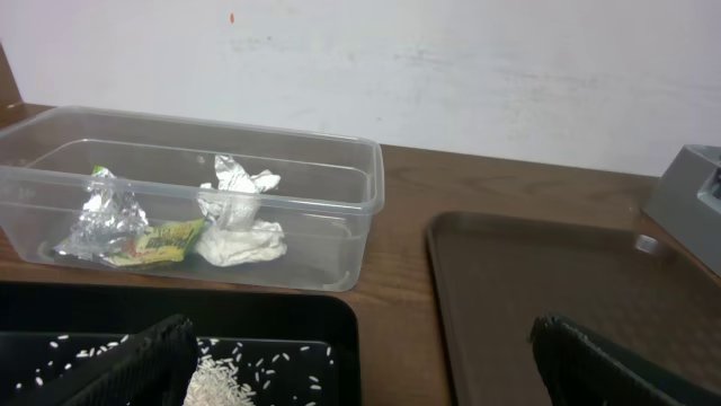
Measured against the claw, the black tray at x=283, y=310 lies left.
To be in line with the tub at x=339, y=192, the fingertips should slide 0.025 metres to the left.
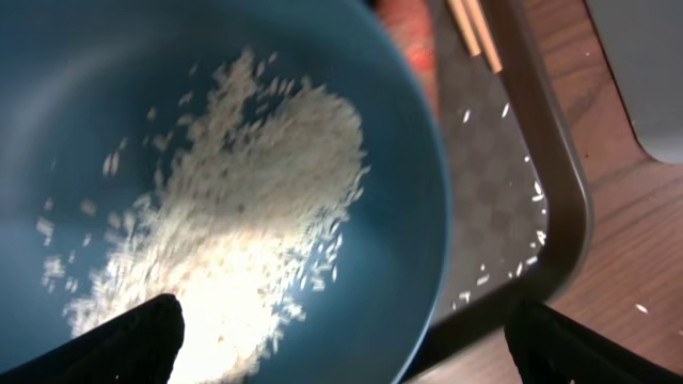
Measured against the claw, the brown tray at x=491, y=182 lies right.
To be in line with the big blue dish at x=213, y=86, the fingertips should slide 0.056 metres to the left.
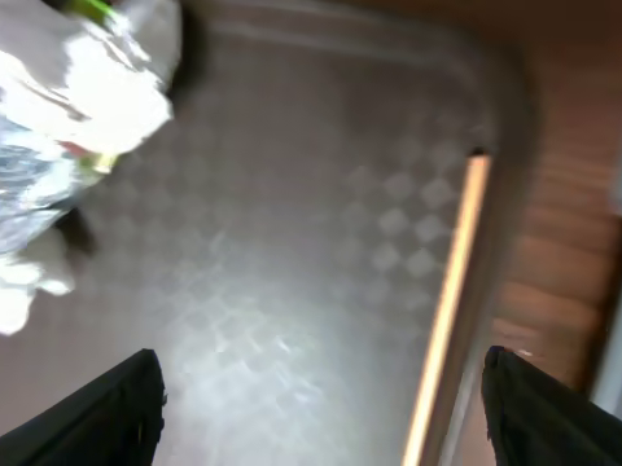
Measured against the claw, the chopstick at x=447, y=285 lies right.
